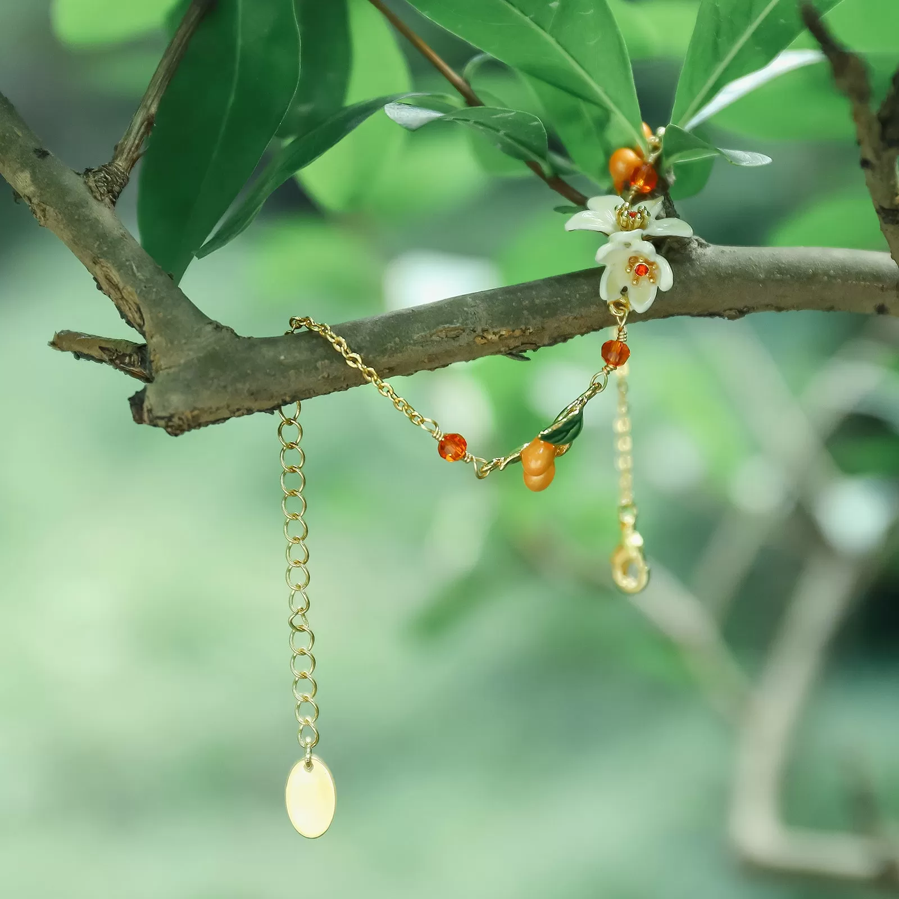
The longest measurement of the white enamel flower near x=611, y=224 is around 1.3 cm.
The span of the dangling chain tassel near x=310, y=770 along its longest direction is 5.2 cm.
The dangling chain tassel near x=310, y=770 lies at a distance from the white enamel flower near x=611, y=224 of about 7.4 cm.
